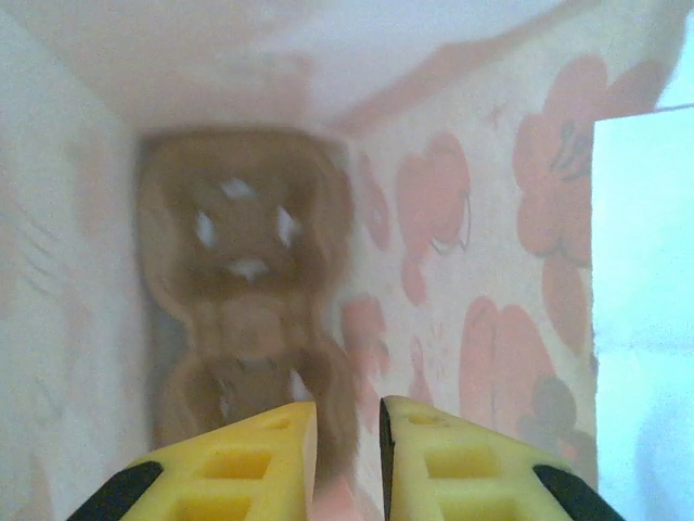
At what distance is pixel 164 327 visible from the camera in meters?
0.266

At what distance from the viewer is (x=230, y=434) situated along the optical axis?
7.3cm

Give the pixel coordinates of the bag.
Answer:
(488, 217)

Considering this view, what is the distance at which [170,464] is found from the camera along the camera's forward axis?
0.212 feet

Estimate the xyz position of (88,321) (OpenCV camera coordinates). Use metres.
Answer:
(-0.152, 0.036, 0.253)

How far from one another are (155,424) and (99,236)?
122 mm

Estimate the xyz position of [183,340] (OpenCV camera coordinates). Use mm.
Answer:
(-100, 50, 268)

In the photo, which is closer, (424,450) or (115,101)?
(424,450)

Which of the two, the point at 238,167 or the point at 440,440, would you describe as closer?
the point at 440,440

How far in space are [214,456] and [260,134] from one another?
252 mm

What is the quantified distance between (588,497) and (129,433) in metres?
0.275

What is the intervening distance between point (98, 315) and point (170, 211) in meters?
0.076

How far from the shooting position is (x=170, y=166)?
269 millimetres

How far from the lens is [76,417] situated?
25.3 cm

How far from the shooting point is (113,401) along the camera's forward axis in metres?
0.260

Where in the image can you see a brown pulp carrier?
(245, 261)

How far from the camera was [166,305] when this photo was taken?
0.871 ft

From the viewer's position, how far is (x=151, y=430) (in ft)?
0.873

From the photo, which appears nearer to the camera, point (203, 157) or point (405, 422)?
point (405, 422)
